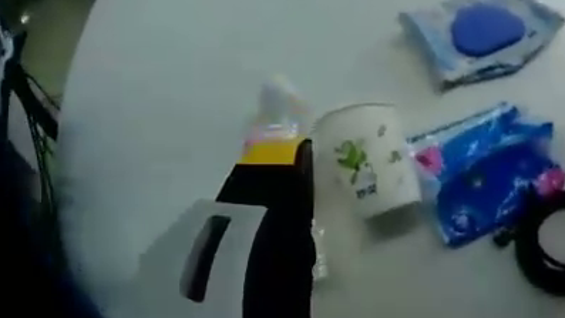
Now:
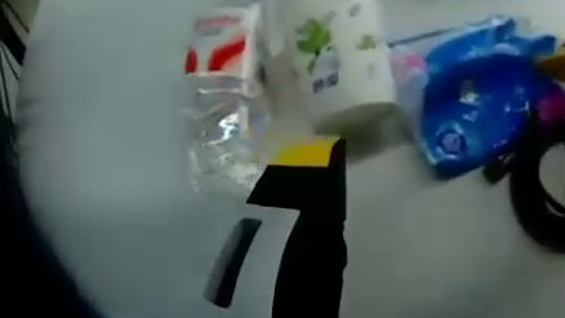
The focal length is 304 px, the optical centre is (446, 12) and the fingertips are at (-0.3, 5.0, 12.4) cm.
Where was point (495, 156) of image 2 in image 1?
[500, 229]
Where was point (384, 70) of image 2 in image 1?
[410, 176]
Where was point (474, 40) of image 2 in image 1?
[483, 132]
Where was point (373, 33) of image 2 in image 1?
[398, 148]
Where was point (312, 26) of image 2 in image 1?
[349, 146]
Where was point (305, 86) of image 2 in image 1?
[349, 192]
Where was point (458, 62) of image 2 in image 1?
[470, 155]
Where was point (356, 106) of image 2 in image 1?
[392, 208]
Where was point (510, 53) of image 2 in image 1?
[513, 143]
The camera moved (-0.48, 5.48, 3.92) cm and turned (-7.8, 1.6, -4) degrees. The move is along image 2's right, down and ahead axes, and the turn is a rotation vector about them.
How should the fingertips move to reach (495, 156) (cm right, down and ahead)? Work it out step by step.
Same point in image 1: (500, 229)
Lens distortion: too large to triangulate
Depth ≈ 18.5 cm
Right of the camera ≈ 3.3 cm
Down from the camera ≈ 9.6 cm
Offset = (right, down, depth) − fingertips = (3.3, 9.6, 18.5) − (-0.3, 5.0, 12.4) = (3.6, 4.6, 6.1) cm
If I closed now, would that point be between the fingertips? no
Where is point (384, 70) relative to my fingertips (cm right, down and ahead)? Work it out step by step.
Same point in image 1: (410, 176)
Lens distortion: too large to triangulate
Depth ≈ 16.5 cm
Right of the camera = (x − centre x) × depth ÷ focal length = (384 − 446) × 16.5 ÷ 304 = -3.4 cm
Down from the camera = (y − centre y) × depth ÷ focal length = (70 − 12) × 16.5 ÷ 304 = 3.1 cm
Offset = (right, down, depth) − fingertips = (-3.4, 3.1, 16.5) − (-0.3, 5.0, 12.4) = (-3.1, -1.9, 4.1) cm
If I closed now, would that point be between the fingertips? no
